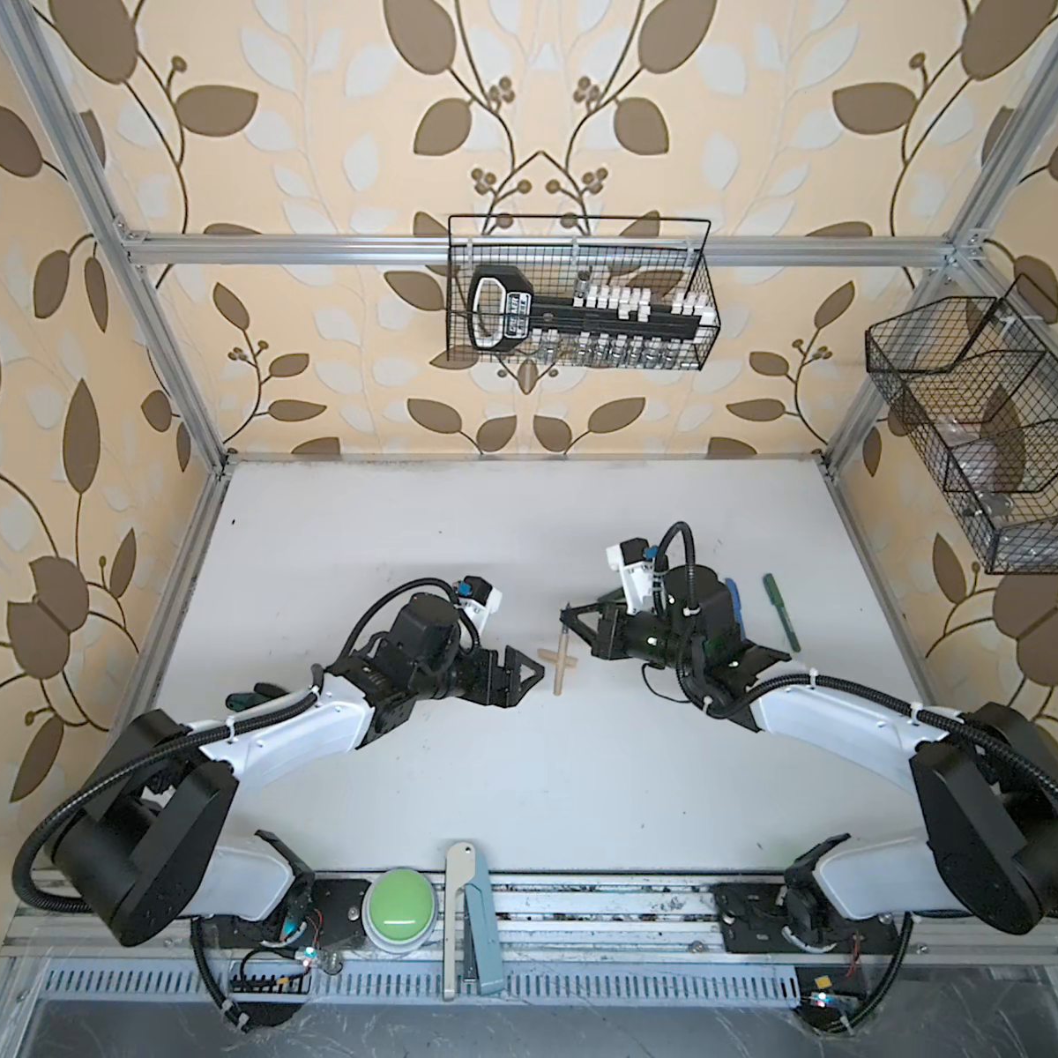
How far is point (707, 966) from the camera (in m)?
0.723
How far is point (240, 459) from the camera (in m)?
1.257
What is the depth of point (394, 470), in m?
1.217
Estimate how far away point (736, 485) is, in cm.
120.6
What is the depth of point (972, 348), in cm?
86.5
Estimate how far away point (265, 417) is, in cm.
119.4
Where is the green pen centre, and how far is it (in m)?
(769, 581), 1.046 m
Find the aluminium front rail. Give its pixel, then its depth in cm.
(552, 916), 76.3 cm
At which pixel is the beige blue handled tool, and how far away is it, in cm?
(467, 875), 74.6 cm
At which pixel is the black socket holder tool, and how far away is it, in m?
(502, 311), 0.848 m
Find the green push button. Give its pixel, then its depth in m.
(399, 907), 0.738 m
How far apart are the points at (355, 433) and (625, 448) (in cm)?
51.0
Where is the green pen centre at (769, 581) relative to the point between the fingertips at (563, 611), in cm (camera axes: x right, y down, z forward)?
35.5, -2.2, 19.4
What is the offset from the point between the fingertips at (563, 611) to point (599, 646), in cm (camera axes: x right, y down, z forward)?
2.9, 2.8, -9.6
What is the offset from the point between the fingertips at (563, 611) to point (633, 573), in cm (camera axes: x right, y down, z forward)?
7.7, -5.5, -6.3
